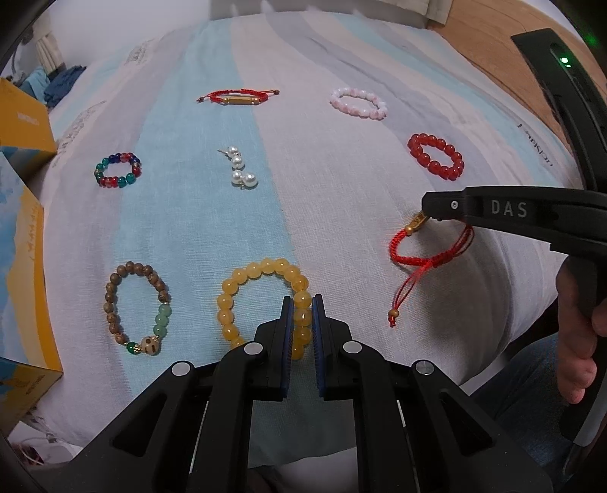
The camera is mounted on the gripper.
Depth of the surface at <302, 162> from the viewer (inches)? 7.7 in, roughly.
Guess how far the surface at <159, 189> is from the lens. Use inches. Estimated at 6.9 in.
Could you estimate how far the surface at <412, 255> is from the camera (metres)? Somewhere near 0.162 m.
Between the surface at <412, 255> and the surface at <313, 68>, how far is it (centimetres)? approx 37.1 cm
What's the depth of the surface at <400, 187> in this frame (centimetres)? 19.3 cm from the camera.
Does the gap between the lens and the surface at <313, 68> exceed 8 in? yes
